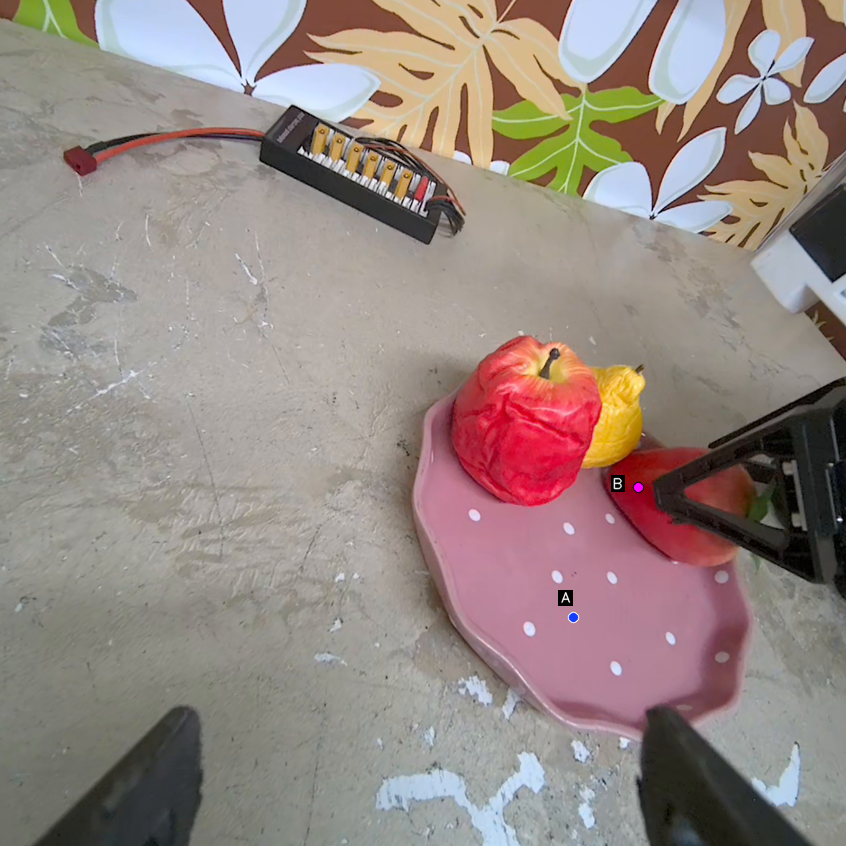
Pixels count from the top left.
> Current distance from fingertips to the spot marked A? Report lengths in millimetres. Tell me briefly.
Looks like 182mm.
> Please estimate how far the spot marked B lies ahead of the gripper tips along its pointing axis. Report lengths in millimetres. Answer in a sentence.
The spot marked B is 191mm ahead.
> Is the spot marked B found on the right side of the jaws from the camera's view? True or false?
true
